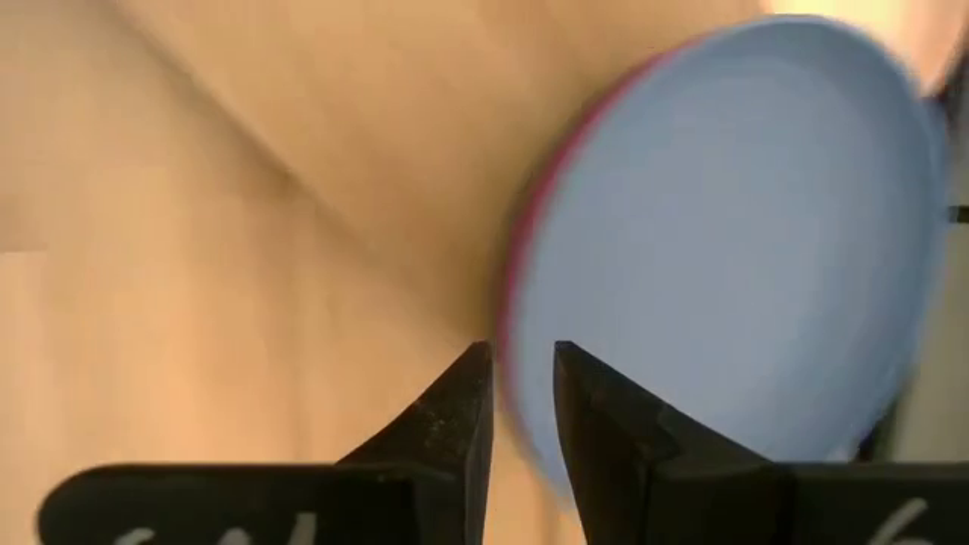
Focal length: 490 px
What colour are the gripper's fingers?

The gripper's fingers are black.

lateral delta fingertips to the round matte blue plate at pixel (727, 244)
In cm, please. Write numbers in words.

right ten centimetres

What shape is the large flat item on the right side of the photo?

It is round, and looks oval from this angle.

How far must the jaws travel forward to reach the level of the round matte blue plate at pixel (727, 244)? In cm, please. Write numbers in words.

eleven centimetres

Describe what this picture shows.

A dark two-fingered gripper is held over a blurry wooden surface, with a round blue-grey plate that has a reddish-pink edge showing along one side.

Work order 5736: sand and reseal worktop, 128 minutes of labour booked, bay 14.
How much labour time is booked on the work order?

The work order has 128 minutes of labour booked.

